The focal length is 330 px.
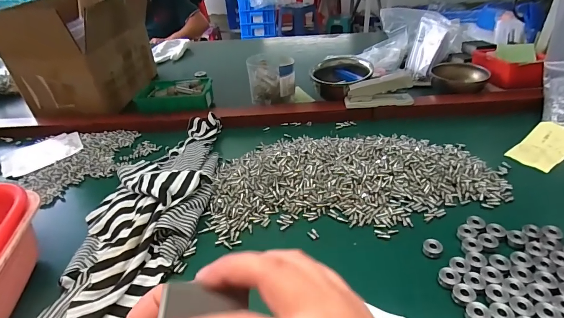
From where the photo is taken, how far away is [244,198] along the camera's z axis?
1.438 ft

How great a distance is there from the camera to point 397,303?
13.05 inches

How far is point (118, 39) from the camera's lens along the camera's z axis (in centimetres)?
69.1

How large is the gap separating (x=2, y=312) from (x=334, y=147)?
17.15 inches

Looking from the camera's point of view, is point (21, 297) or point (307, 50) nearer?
point (21, 297)

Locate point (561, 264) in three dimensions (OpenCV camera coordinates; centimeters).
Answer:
(28.3, 10.7, 33.1)

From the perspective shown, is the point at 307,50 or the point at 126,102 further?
the point at 307,50

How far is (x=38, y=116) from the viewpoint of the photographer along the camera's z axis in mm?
675

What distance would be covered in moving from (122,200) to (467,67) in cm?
68.3

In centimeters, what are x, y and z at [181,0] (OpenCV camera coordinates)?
(-53.8, -85.0, 176.0)

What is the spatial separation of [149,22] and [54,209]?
156.0 cm

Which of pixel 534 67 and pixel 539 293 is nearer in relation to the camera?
pixel 539 293

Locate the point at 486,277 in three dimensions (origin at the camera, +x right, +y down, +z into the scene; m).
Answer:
(0.203, 0.118, 0.325)

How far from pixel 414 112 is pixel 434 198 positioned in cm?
25.1

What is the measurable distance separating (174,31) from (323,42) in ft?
3.500

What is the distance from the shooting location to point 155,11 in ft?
5.676

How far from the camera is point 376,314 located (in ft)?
0.980

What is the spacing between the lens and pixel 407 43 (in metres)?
0.810

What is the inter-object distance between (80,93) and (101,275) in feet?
1.449

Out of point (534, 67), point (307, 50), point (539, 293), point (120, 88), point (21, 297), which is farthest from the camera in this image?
point (307, 50)

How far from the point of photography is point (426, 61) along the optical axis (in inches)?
28.36

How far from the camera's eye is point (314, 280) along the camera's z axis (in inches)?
7.20

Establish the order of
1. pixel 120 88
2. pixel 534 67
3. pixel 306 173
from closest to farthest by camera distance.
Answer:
pixel 306 173 < pixel 534 67 < pixel 120 88
